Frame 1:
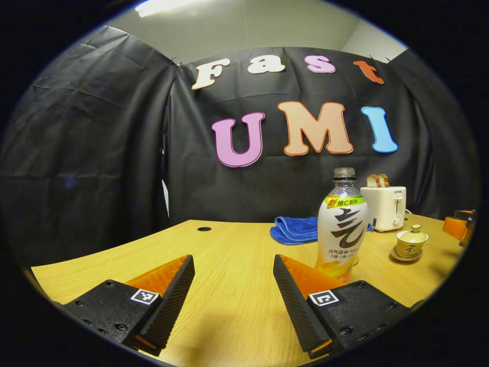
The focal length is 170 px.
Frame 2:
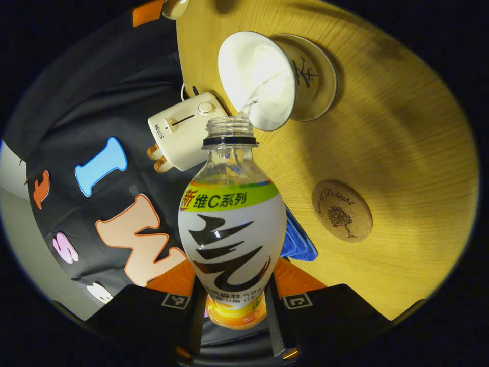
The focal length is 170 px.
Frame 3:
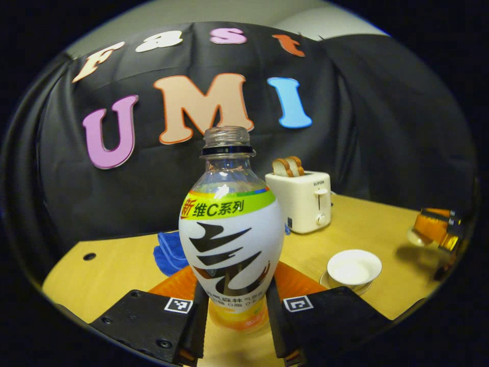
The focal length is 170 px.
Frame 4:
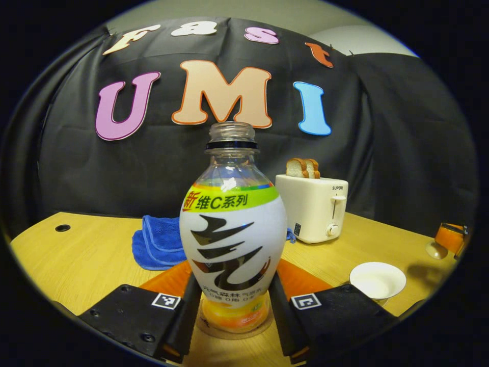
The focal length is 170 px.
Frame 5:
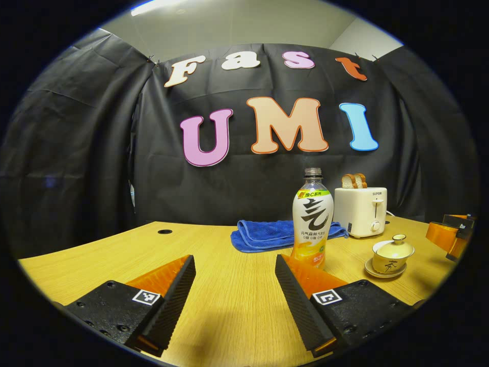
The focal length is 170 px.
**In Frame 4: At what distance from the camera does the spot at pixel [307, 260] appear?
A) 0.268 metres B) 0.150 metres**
A)

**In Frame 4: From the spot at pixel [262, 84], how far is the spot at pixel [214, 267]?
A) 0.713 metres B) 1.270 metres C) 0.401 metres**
A)

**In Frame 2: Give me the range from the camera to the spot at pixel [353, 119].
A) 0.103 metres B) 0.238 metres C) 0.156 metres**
A)

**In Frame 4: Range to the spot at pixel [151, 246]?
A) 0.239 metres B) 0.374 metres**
A)

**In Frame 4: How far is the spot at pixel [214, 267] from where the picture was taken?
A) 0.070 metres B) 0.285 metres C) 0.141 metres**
A)

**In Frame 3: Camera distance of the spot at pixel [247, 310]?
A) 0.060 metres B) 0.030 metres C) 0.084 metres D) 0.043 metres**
C)

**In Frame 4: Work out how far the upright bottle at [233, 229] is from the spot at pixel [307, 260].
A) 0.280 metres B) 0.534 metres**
A)

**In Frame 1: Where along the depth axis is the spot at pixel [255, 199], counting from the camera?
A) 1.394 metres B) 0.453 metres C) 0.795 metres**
C)

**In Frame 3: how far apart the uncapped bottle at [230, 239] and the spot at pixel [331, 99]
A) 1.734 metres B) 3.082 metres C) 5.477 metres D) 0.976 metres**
D)

